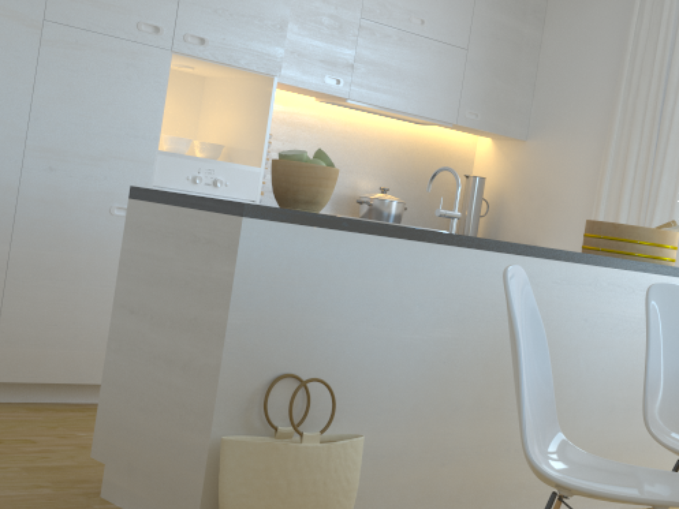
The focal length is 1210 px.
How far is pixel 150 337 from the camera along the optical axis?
3.58 meters

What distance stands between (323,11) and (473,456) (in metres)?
2.73

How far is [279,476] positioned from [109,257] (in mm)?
2058

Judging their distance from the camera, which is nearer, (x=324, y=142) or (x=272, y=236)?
(x=272, y=236)

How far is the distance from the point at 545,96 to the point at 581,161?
0.49 meters

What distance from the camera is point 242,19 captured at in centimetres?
539

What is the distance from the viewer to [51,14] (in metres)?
4.79

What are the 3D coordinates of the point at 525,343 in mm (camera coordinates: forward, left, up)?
(2784, -428, -204)

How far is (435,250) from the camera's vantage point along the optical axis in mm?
3793

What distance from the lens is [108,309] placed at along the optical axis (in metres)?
5.13

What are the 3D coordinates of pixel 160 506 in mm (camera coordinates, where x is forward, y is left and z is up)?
(3458, 508, -717)

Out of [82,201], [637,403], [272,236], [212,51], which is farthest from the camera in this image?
[212,51]

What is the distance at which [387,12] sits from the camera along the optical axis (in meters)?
6.21

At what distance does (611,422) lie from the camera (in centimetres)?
451

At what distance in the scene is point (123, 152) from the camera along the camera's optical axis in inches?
200

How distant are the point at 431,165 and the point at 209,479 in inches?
159

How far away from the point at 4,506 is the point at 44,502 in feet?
0.44

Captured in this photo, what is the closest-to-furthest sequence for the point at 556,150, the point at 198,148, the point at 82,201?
the point at 82,201, the point at 198,148, the point at 556,150

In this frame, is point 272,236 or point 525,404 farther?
point 272,236

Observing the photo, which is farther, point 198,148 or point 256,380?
point 198,148

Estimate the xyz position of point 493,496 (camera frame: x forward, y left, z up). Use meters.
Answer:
(4.12, -0.52, -0.82)

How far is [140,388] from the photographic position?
360 centimetres

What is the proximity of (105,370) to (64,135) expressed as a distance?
147 centimetres
